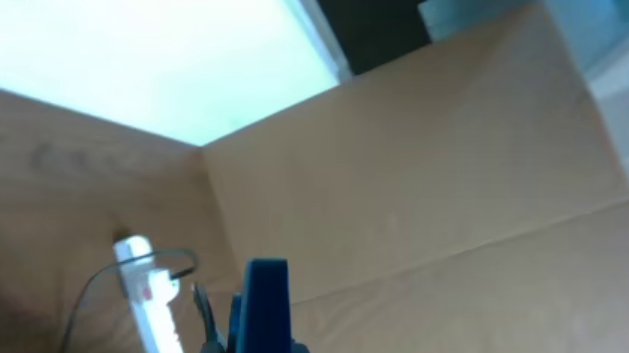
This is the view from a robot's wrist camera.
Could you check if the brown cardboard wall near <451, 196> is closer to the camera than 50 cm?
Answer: Nope
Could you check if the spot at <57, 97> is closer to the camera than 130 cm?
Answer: Yep
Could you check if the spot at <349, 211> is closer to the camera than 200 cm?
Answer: Yep
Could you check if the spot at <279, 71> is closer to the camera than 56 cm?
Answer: Nope
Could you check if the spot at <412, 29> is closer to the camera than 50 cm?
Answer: Nope
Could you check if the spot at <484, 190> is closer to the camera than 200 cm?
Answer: Yep
